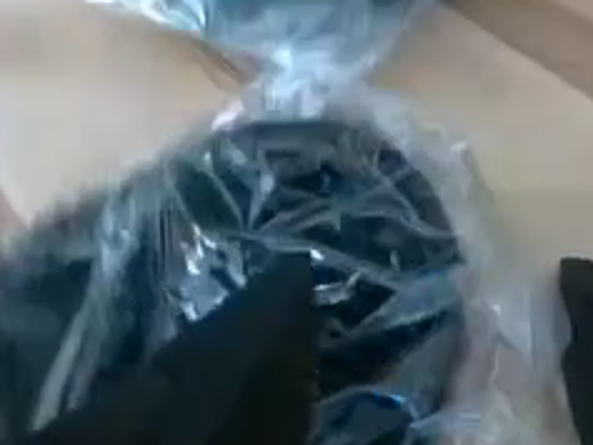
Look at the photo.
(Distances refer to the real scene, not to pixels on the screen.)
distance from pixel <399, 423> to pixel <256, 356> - 0.9 inches.
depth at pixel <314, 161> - 4.7 inches.
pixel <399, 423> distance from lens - 3.6 inches.
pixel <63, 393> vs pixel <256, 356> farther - Pixel <63, 393>.
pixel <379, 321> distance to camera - 3.8 inches.
